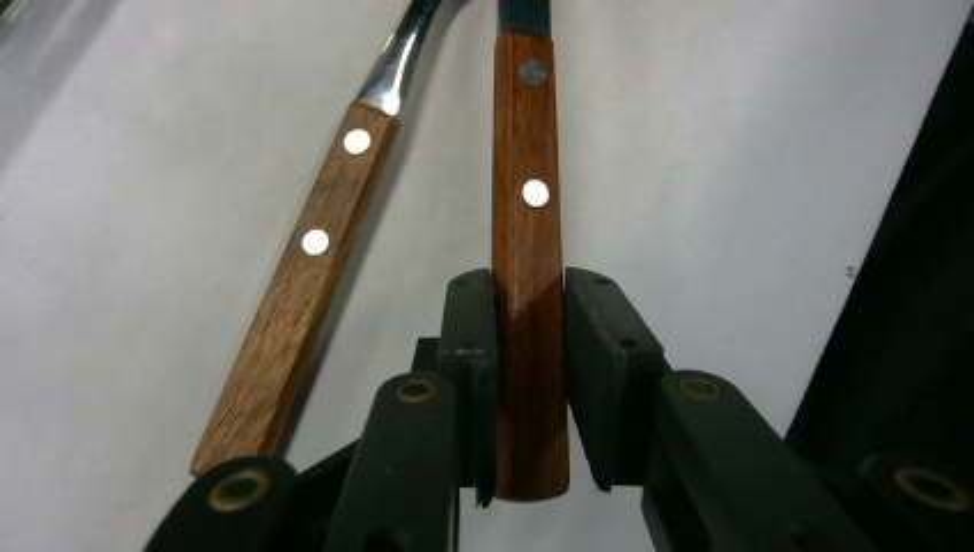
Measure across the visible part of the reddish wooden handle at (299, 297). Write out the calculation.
True span ≈ 1.5 cm
Edge pixels: (269, 284), (326, 309)
Span in pixels = √((326 − 269)² + (309 − 284)²) = 62 px
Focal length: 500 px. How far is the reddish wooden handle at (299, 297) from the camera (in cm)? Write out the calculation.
Distance from the camera = focal length × true span ÷ span in pixels = 500 × 1.5 ÷ 62 = 12.1 cm
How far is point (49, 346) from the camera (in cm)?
12.7
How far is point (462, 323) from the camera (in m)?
0.078
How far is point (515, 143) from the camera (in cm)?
8.9
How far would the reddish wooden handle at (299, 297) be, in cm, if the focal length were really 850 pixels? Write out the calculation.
Distance from the camera = focal length × true span ÷ span in pixels = 850 × 1.5 ÷ 62 = 20.6 cm
